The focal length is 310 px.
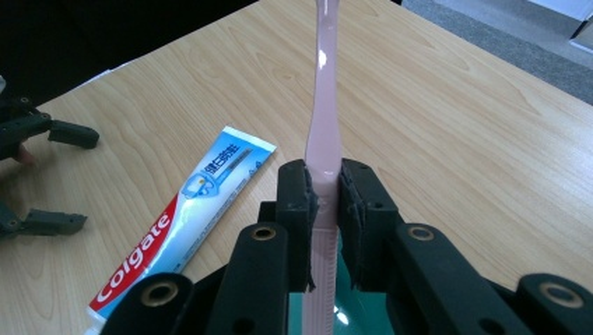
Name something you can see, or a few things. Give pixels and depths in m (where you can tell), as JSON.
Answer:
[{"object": "pink toothbrush", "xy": [322, 117]}, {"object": "toothpaste tube", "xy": [186, 210], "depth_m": 0.244}, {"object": "teal mug", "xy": [350, 314], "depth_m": 0.214}]

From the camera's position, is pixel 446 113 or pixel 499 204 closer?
pixel 499 204

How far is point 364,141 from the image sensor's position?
299 mm

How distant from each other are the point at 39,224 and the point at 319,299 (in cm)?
25.5

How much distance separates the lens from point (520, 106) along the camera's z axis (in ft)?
1.005

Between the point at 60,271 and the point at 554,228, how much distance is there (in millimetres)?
406

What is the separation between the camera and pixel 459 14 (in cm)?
142.8

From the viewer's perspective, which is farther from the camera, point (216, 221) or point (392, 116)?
point (392, 116)

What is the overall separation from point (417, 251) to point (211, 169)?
22.9 centimetres

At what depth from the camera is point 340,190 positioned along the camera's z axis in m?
0.096

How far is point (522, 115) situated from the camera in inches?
11.84

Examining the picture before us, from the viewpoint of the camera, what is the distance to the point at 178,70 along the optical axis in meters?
0.380

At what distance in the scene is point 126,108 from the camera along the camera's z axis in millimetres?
353

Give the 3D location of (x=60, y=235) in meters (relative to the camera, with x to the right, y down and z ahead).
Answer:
(-0.202, 0.059, 0.259)

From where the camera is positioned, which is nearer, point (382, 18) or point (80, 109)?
point (80, 109)

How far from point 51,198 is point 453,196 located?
0.377 m

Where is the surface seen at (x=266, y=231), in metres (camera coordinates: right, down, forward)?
(-0.007, 0.015, 0.072)

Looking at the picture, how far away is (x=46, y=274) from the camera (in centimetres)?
25.5
